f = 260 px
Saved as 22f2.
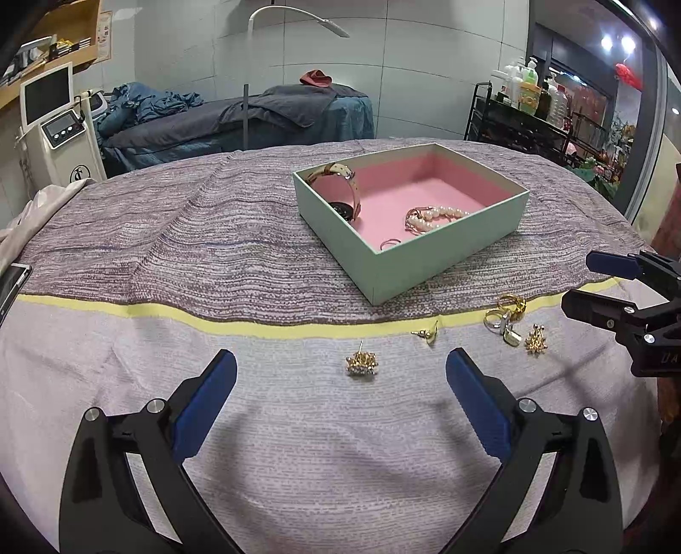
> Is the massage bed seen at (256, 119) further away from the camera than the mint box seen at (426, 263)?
yep
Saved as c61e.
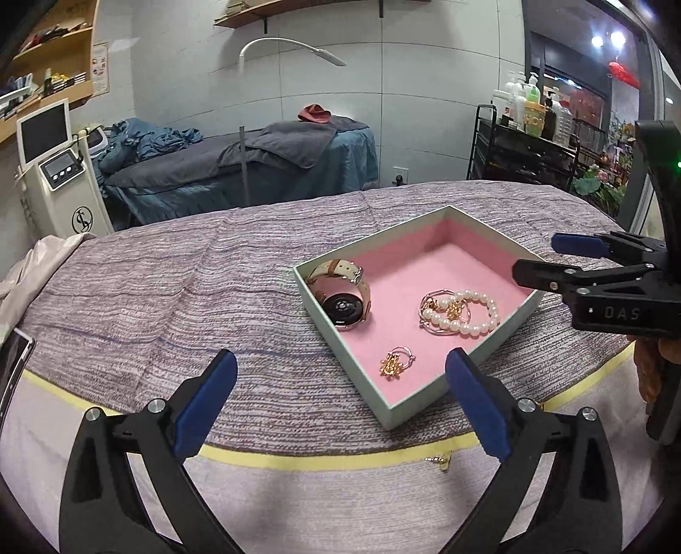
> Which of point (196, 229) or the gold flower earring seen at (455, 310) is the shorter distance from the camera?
gold flower earring seen at (455, 310)
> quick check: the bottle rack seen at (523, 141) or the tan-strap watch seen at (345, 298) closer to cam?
tan-strap watch
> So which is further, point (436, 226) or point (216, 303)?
point (436, 226)
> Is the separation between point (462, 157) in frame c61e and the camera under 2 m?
yep
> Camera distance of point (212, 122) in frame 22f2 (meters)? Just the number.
0.783
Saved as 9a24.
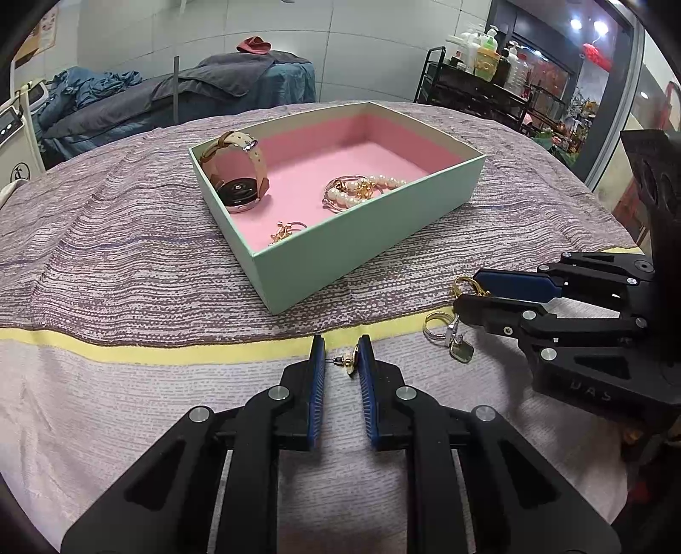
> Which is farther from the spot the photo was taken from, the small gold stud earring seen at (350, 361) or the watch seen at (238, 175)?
watch
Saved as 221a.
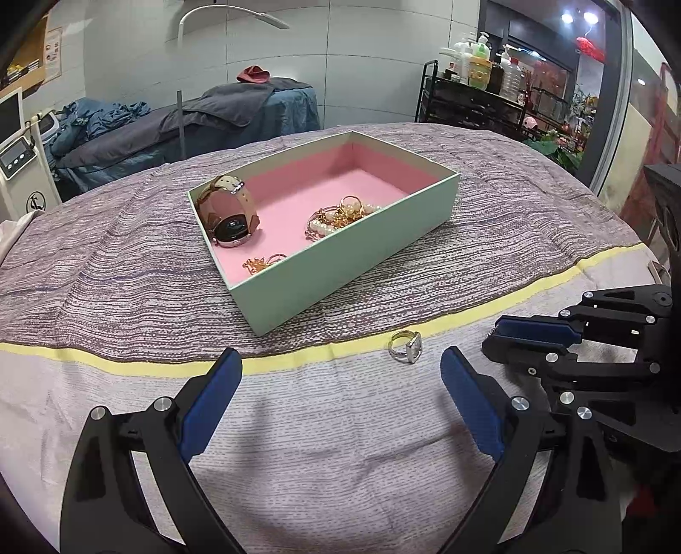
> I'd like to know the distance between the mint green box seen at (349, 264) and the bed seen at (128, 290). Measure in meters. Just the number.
0.193
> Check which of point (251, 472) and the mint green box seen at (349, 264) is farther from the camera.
mint green box seen at (349, 264)
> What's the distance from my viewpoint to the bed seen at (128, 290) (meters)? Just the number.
0.174
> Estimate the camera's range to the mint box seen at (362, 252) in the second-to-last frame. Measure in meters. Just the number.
0.152
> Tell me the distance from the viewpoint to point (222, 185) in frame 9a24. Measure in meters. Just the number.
0.199
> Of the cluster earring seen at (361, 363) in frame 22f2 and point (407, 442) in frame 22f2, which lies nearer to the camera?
point (407, 442) in frame 22f2
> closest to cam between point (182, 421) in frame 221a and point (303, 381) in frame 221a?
point (182, 421) in frame 221a
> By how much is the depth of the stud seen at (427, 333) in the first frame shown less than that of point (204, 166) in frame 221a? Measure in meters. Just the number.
0.192
